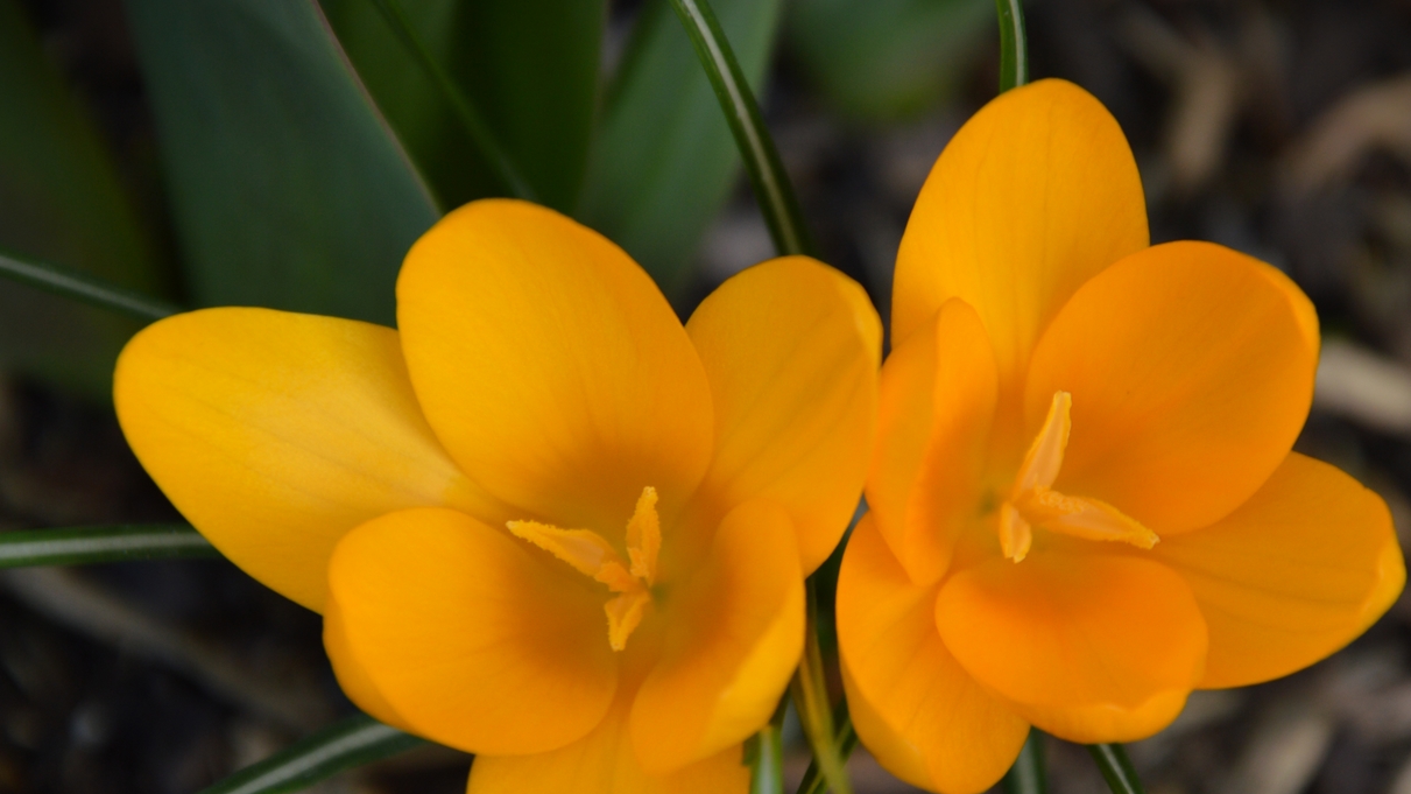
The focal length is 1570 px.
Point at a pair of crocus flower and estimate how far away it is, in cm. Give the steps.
Pixel: (734, 466)
Edges: (224, 548), (1369, 494)
Size in pixels = sqrt((1369 - 224)^2 + (548 - 494)^2) = 1146 px
True size: about 9.2 cm
Distance = focal length * true size / size in pixels = 1570 * 9.2 / 1146 = 12.6 cm
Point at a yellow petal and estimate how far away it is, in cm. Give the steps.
Pixel: (282, 436)
Edges: (121, 369), (492, 512)
Size in pixels = sqrt((492 - 121)^2 + (512 - 369)^2) = 398 px
True size: about 3.2 cm
Distance = focal length * true size / size in pixels = 1570 * 3.2 / 398 = 12.6 cm
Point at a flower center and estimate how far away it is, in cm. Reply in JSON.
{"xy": [1053, 503], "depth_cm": 12.9}
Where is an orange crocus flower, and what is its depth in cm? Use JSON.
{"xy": [540, 529], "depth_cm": 12.7}
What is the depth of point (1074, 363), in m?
0.13
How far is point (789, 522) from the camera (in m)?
0.12
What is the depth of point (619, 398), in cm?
13.0
